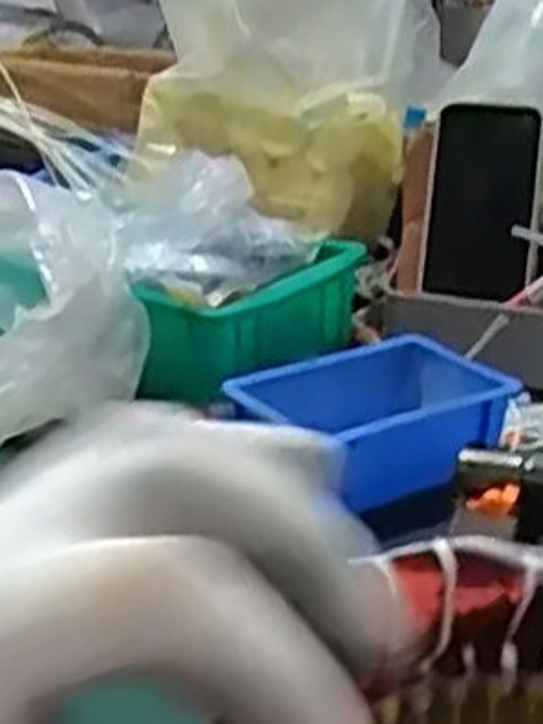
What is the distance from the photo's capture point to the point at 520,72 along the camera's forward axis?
872 millimetres

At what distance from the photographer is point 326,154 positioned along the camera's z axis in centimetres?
91.5

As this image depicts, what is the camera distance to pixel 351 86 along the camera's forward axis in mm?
898

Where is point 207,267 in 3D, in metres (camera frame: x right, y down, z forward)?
(-0.040, -0.059, 0.764)

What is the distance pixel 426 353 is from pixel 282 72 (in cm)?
26.0

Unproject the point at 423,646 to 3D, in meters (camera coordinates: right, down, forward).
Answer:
(0.035, 0.066, 0.278)

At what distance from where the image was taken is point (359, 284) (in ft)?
2.943

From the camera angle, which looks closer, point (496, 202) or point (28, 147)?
point (496, 202)

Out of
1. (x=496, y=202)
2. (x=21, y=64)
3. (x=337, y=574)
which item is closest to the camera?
(x=337, y=574)

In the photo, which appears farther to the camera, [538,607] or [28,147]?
[28,147]

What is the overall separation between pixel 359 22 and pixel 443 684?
2.269ft

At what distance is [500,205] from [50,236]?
0.324 metres

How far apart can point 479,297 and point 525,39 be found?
0.204 meters

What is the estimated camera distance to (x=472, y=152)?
2.766 feet

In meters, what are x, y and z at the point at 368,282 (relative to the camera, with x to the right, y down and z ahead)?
(0.072, -0.059, 0.902)

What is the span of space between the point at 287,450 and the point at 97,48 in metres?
1.115

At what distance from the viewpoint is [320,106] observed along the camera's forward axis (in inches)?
34.94

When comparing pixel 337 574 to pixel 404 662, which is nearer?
pixel 337 574

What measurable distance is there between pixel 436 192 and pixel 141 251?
0.226 m

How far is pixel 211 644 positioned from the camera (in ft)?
0.603

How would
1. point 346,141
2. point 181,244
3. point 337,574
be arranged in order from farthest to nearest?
1. point 346,141
2. point 181,244
3. point 337,574

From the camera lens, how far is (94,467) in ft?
0.703

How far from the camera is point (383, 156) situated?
939 mm
